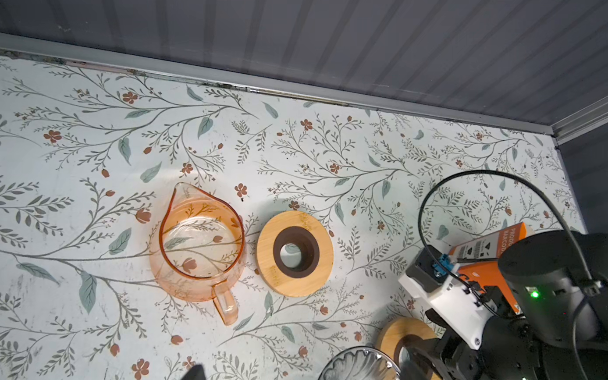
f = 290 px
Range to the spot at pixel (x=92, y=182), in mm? 330 mm.
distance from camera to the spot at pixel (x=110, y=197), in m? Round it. 0.33 m.
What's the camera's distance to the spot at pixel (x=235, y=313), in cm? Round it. 28 cm.
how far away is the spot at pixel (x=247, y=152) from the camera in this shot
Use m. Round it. 0.41 m.
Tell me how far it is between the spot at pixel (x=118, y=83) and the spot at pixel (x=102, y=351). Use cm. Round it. 29 cm.
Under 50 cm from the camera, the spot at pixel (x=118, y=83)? Yes.
